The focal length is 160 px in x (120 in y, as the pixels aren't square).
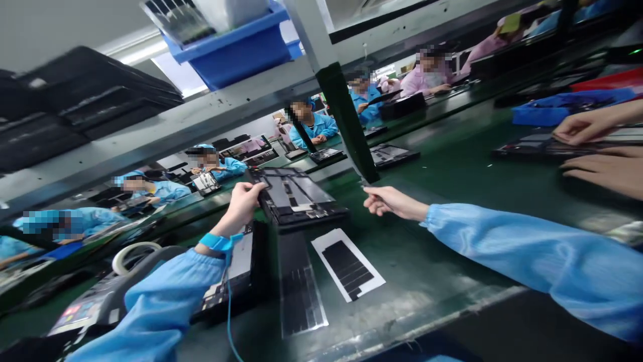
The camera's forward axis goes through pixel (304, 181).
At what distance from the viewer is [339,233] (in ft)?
1.189

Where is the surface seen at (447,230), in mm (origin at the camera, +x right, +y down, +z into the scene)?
(199, 91, 217)

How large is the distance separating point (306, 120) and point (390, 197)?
126.7 cm

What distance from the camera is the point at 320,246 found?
1.148ft

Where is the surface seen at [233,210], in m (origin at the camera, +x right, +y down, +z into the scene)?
(-0.119, 0.064, 0.259)

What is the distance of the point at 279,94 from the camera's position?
2.630ft

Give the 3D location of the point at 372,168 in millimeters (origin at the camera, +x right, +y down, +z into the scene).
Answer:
(198, -51, 458)

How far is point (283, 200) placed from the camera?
29.4cm

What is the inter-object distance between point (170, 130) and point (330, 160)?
0.658 m

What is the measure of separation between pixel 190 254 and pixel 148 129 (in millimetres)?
361

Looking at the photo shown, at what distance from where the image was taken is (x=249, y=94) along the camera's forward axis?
34.5 cm

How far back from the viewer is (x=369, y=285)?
24.9cm

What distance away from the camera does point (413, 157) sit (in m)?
0.530

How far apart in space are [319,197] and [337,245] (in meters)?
0.144

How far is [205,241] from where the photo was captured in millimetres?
230

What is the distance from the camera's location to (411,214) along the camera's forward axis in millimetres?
274

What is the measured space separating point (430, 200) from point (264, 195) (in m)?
0.383
